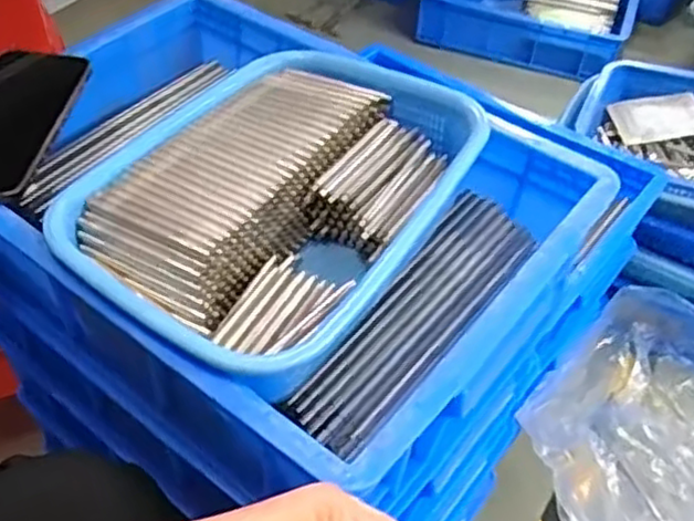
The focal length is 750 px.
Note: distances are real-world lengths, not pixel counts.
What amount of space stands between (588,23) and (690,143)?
2.186ft

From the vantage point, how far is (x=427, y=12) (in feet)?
5.123

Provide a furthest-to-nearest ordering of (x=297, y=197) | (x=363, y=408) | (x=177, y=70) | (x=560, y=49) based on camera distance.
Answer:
1. (x=560, y=49)
2. (x=177, y=70)
3. (x=297, y=197)
4. (x=363, y=408)

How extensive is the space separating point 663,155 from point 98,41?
2.359 ft

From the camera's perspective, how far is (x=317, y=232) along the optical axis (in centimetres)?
54.7

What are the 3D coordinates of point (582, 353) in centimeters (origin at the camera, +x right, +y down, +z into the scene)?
(28.2, 11.2, 93.3)

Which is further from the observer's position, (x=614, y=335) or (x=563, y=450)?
(x=614, y=335)

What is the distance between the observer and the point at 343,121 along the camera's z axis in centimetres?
56.0

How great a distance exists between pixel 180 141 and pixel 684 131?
0.726 m

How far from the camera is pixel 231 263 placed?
1.555ft

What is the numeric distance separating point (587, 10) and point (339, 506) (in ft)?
4.965

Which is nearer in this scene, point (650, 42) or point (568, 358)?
point (568, 358)

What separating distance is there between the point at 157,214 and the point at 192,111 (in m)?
0.111

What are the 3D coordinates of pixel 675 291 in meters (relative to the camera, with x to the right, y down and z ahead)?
(0.401, 0.038, 0.963)

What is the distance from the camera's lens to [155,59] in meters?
0.655

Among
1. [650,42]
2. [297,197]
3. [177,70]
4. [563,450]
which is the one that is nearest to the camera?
[297,197]

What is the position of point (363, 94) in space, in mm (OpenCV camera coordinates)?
(11, -126, 574)

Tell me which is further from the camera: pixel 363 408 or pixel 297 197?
pixel 297 197

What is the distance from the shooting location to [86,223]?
46.0 cm

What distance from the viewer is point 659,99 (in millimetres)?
1045

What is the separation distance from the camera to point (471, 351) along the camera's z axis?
0.430 meters

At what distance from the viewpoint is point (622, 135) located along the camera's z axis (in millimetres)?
1012

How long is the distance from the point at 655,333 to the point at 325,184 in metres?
0.663
